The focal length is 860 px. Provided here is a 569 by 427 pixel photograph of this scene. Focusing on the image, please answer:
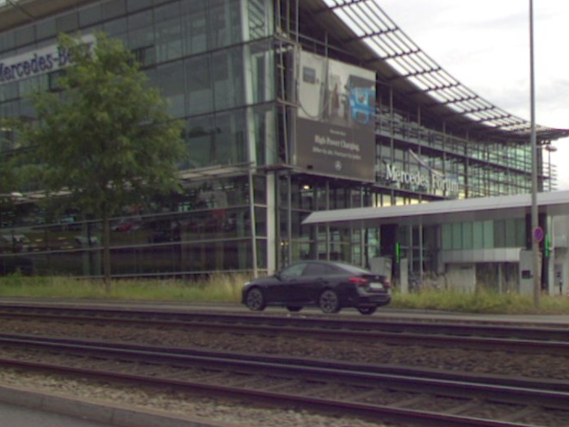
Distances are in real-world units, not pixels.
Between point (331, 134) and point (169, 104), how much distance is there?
17.7 meters

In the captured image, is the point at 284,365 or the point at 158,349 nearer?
the point at 284,365

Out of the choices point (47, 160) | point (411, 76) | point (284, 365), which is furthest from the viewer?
point (411, 76)

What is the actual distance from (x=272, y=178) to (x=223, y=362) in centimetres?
4145

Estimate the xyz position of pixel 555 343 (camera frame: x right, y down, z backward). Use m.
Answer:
(3.34, 1.55, -10.23)

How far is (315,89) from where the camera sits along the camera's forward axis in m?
53.8

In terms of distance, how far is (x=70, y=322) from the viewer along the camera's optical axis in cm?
1769

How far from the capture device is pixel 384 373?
387 inches

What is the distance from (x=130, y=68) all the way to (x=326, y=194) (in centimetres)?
1924

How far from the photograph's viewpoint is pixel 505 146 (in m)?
75.8

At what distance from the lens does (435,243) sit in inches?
2634

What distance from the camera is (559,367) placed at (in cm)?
948

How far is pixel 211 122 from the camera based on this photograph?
2189 inches

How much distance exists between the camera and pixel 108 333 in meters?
15.6

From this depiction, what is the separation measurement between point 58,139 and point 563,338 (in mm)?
31530

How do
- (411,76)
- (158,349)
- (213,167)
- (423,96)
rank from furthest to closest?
1. (423,96)
2. (411,76)
3. (213,167)
4. (158,349)

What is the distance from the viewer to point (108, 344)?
14576mm

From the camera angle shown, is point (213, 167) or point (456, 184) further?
point (456, 184)

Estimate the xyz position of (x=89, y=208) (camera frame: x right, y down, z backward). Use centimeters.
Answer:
(-921, -20, -4234)

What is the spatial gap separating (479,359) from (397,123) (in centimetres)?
5270

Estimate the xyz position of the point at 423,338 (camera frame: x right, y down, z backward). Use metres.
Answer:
(1.93, 1.68, -11.70)

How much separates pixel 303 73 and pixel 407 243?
55.6ft

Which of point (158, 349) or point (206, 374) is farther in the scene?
point (158, 349)
